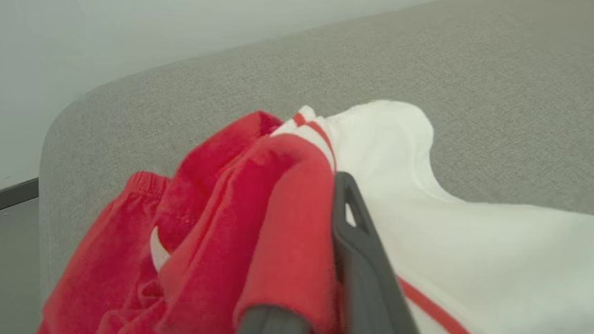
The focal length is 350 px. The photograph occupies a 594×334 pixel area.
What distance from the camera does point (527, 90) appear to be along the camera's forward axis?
0.355 m

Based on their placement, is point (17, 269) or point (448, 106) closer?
point (448, 106)

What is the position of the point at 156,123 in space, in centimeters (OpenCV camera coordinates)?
(-13.4, -4.1, 33.7)

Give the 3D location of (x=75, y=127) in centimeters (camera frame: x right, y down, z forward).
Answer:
(-20.7, -3.6, 33.2)

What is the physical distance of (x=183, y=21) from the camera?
24.82 inches

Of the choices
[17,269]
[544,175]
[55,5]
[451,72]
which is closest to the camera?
[544,175]

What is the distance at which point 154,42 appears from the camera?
637mm

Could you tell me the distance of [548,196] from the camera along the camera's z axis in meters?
0.266

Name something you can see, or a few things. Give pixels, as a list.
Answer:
- clothing [211, 236]
- white striped collar [490, 249]

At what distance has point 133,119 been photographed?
13.45 inches

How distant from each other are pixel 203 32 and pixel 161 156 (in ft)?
1.397

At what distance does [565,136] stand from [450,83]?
0.120m

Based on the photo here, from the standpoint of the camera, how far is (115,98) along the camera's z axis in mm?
366

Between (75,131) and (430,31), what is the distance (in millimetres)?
412

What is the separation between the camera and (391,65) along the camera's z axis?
1.283ft

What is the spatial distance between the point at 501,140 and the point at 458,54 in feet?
0.475

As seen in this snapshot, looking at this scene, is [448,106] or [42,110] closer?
[448,106]

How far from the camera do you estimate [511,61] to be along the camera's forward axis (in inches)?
15.48
